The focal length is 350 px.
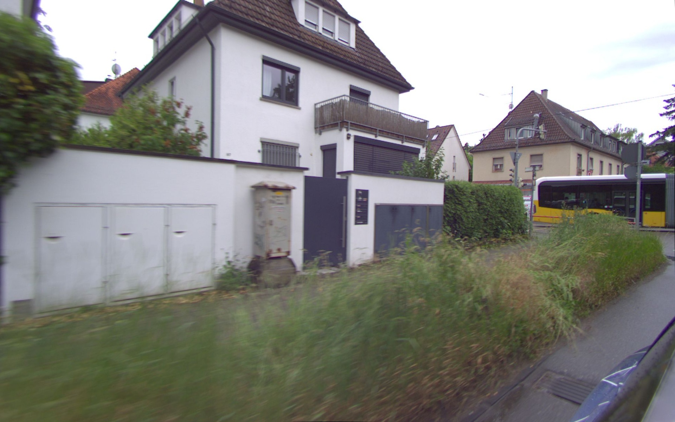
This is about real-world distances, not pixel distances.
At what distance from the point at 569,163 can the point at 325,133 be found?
30.5 metres

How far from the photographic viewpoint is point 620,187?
70.3ft

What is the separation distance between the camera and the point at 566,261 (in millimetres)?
5815

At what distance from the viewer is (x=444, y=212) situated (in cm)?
962

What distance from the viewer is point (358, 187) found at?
7344 millimetres

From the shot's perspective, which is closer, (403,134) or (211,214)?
(211,214)

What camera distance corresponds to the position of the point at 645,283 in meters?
6.68

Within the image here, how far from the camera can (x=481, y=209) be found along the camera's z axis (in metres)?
11.0

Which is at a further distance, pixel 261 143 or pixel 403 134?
pixel 403 134

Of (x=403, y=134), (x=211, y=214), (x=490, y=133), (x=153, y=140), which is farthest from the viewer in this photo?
(x=490, y=133)

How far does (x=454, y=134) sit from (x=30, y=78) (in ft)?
165

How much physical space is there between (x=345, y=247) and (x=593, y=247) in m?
4.27

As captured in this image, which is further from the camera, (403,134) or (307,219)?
(403,134)

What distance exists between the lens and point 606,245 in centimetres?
632

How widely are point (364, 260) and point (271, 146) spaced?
23.0 feet

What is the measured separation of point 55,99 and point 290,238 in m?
3.77

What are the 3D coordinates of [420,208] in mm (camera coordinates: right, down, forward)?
(2174, 28, 8709)

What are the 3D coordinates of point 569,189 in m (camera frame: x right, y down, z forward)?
(15.45, -1.14, 22.85)

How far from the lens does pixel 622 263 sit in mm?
5980

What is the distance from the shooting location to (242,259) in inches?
224

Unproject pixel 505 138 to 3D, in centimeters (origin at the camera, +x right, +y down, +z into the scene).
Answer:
(1927, -741, 3893)

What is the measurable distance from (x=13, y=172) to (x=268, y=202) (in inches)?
115

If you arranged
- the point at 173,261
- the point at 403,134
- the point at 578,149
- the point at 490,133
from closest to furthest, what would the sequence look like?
the point at 173,261 < the point at 403,134 < the point at 578,149 < the point at 490,133
